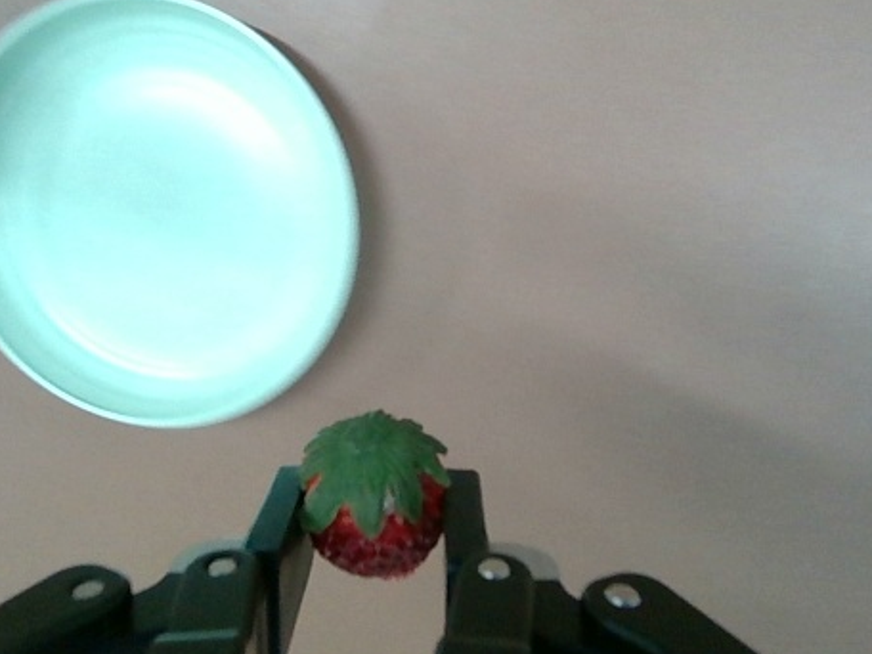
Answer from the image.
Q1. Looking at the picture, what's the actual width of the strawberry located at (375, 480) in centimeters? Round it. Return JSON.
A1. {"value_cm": 3}

